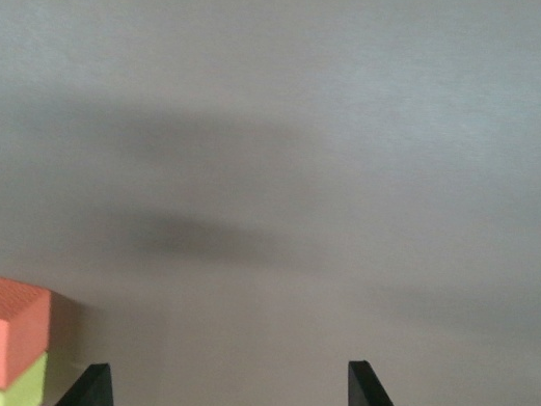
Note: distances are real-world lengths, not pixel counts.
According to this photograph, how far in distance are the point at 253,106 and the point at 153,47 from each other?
0.289 feet

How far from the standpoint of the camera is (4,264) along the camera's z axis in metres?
0.351

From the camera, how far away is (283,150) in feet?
1.036

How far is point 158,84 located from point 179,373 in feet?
0.837

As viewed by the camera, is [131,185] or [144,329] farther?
[144,329]

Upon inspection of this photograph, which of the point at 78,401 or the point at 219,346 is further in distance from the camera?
the point at 219,346

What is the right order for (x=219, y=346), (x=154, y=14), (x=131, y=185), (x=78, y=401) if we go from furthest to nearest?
(x=219, y=346) > (x=131, y=185) > (x=154, y=14) > (x=78, y=401)

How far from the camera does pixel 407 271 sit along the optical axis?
33.1 centimetres

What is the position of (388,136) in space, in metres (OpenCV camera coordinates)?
(0.089, -0.050, 0.310)

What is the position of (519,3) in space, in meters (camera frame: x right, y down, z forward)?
(0.171, -0.137, 0.287)

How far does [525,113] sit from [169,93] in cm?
26.6

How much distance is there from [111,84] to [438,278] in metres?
0.305

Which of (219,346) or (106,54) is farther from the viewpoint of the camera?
(219,346)

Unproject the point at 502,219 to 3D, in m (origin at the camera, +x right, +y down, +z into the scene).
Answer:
(0.181, 0.013, 0.318)

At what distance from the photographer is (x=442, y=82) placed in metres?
0.299

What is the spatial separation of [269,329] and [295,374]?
50mm

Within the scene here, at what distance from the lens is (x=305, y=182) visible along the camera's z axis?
0.320 meters

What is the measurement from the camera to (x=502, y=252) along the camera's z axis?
1.060ft

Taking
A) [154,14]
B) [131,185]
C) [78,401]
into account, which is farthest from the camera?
[131,185]

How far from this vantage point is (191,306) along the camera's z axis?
0.348 metres

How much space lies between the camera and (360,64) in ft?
0.984

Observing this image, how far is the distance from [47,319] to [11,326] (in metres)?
0.054

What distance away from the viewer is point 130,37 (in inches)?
11.99
